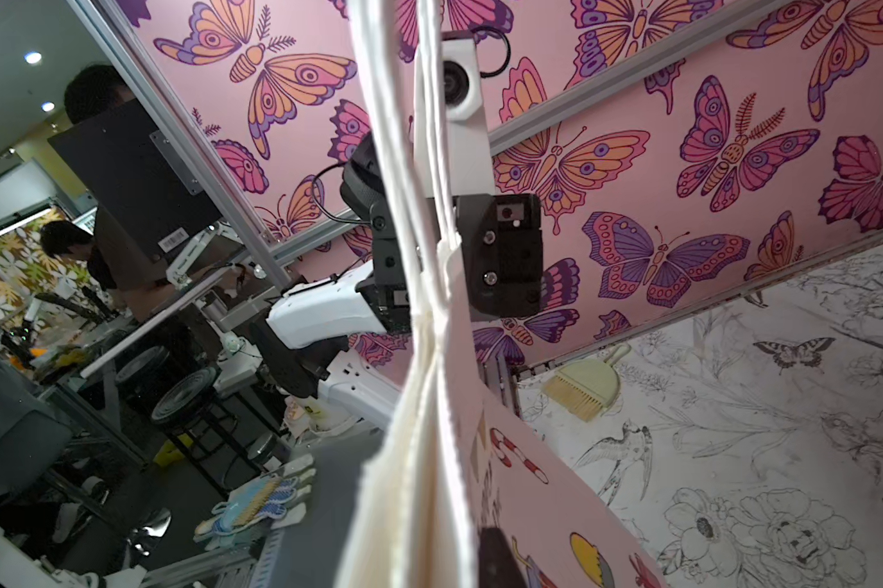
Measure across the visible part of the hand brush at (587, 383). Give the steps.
Real span ~ 15.3 cm
Edge pixels: (565, 408), (626, 344)
Apparent span = sqrt((626 - 565)**2 + (408 - 344)**2) = 88 px
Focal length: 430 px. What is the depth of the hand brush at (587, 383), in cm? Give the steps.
Distance = focal length * real span / apparent span = 430 * 15.3 / 88 = 74.8 cm
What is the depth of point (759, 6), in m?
0.575
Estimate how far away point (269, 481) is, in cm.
89.0
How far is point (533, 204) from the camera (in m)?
0.234
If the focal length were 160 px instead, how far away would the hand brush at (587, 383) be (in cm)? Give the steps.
Distance = focal length * real span / apparent span = 160 * 15.3 / 88 = 27.8 cm
